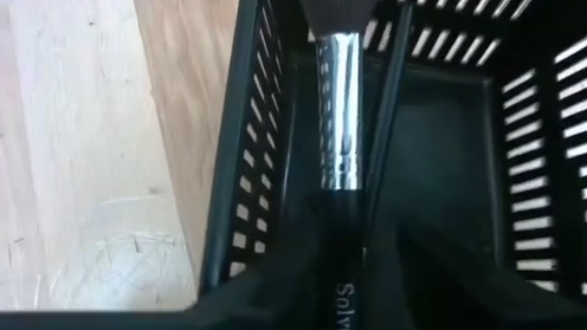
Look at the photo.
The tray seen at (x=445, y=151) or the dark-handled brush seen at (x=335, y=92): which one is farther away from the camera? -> tray
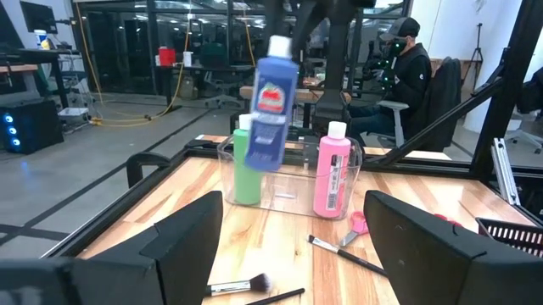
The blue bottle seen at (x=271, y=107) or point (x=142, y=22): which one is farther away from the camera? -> point (x=142, y=22)
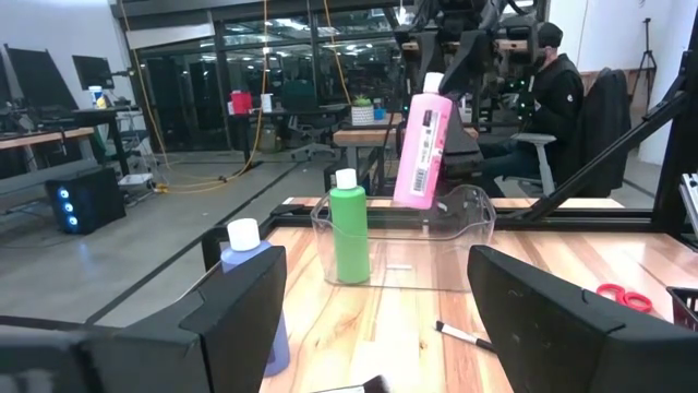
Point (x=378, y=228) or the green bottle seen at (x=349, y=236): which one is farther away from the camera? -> point (x=378, y=228)
